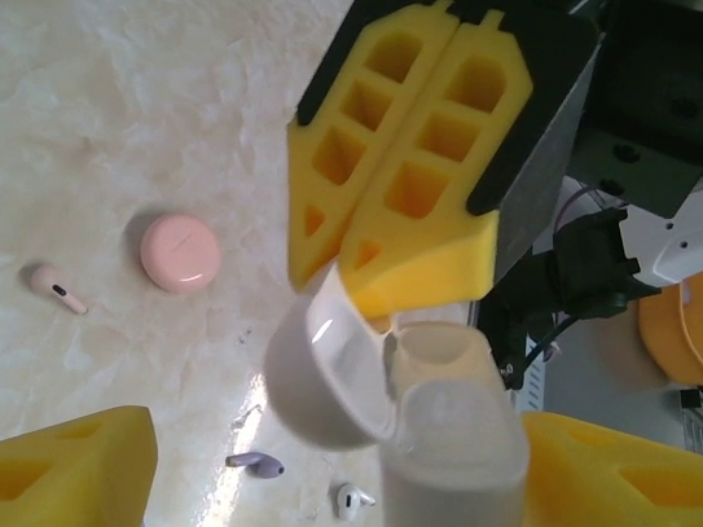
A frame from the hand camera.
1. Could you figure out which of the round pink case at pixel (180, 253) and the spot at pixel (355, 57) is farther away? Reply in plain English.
The round pink case at pixel (180, 253), I'd say.
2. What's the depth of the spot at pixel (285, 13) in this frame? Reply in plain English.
It's 0.449 m away.
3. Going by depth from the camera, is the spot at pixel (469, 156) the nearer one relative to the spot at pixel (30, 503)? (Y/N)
N
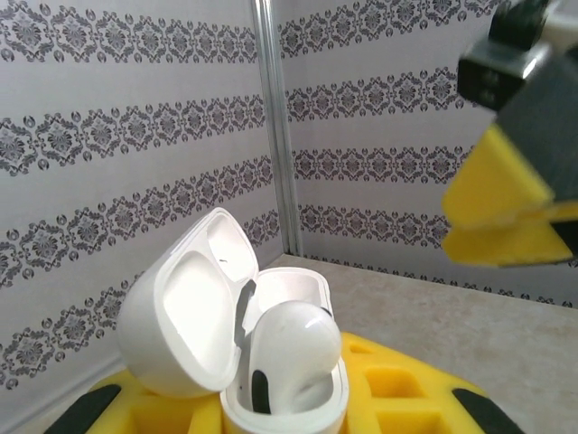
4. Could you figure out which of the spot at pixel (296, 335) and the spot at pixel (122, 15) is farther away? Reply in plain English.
The spot at pixel (122, 15), I'd say.
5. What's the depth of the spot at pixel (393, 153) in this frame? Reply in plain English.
It's 0.698 m away.
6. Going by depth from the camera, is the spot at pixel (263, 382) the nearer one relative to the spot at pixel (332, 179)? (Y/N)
Y
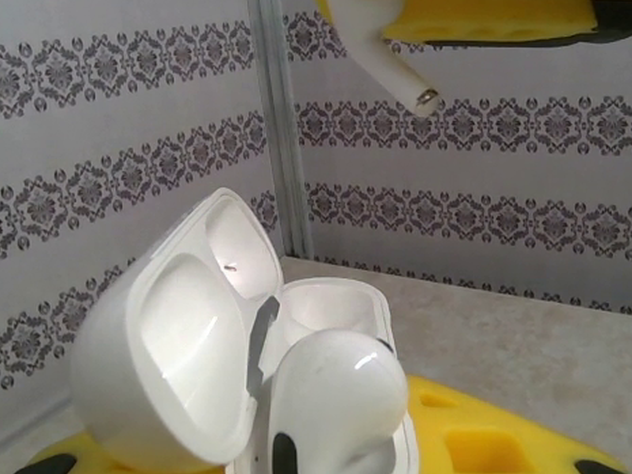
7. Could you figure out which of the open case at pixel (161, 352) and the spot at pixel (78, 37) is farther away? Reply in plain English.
The spot at pixel (78, 37), I'd say.
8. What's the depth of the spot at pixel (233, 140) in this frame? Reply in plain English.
It's 0.797 m away.
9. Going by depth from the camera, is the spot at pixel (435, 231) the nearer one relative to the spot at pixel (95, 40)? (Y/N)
N
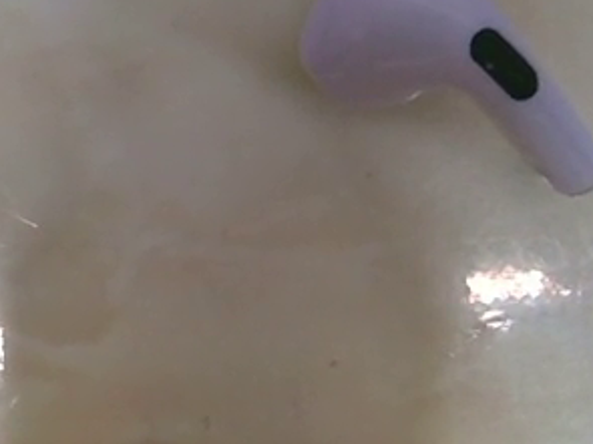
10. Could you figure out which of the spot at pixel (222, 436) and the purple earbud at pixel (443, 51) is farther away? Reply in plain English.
The spot at pixel (222, 436), I'd say.
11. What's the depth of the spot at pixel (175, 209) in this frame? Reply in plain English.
It's 0.082 m away.
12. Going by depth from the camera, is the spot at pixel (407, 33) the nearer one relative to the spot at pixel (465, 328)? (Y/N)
Y
